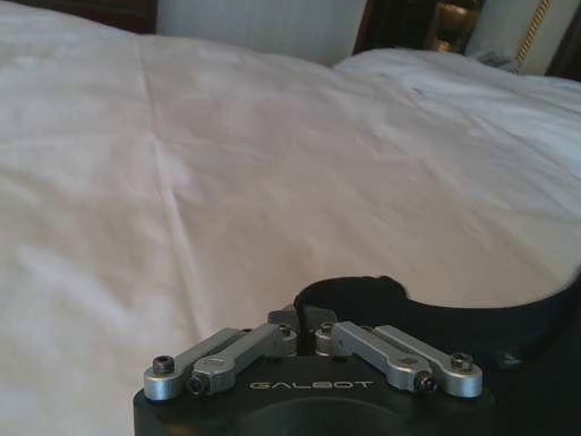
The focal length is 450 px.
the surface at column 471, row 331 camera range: 30.7 centimetres.
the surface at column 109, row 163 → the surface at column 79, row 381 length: 26.8 centimetres.
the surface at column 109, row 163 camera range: 44.4 centimetres.
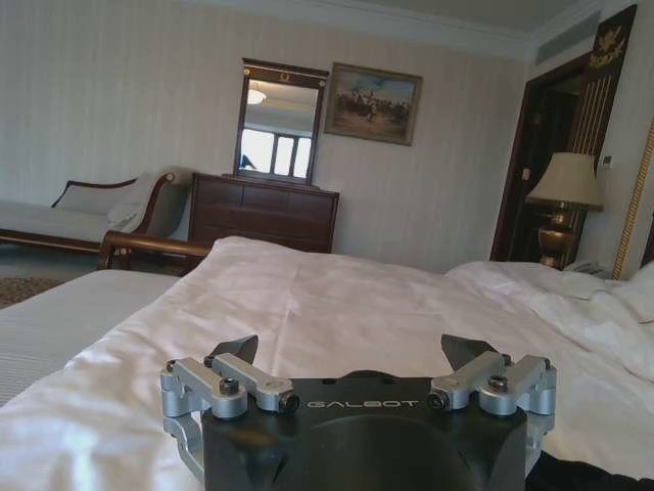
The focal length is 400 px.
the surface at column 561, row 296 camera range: 121.5 centimetres.
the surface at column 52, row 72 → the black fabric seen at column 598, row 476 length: 430.3 centimetres.
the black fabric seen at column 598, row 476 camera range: 42.9 centimetres.
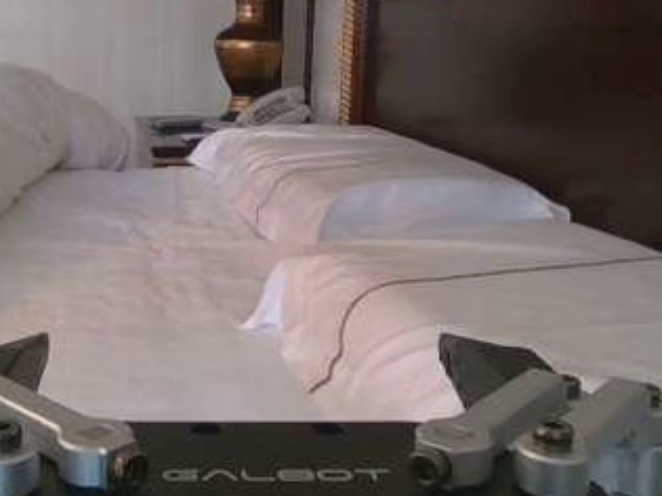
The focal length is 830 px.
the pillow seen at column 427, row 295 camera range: 74.0 centimetres.
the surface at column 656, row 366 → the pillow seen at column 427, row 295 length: 19.4 centimetres.
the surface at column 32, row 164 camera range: 143.8 centimetres.
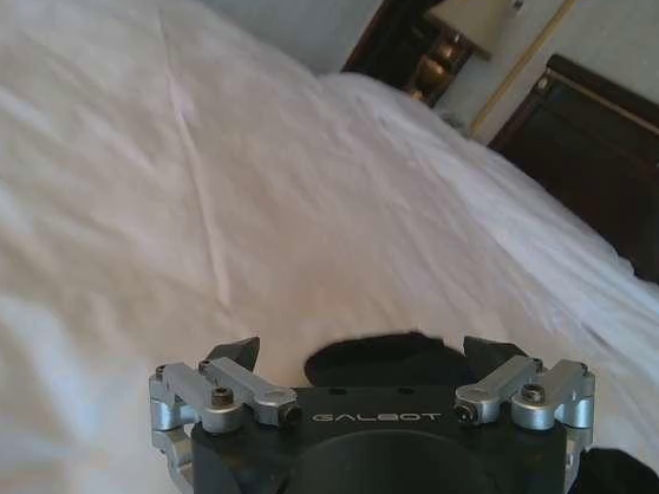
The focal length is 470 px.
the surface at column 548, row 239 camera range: 102.4 centimetres.
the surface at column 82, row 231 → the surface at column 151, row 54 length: 44.3 centimetres.
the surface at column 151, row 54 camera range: 67.8 centimetres.
